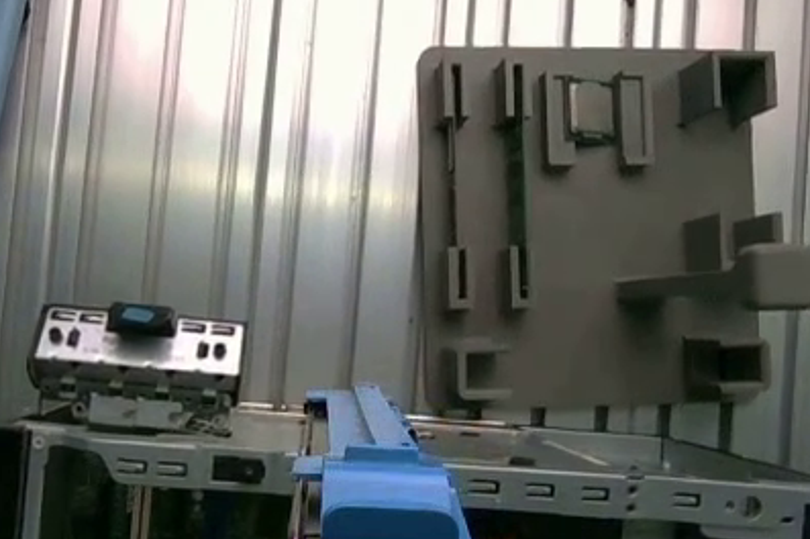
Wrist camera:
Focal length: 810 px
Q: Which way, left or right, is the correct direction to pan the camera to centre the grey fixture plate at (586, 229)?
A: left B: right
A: B
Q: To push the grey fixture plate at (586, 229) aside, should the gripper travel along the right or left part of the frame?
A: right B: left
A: A
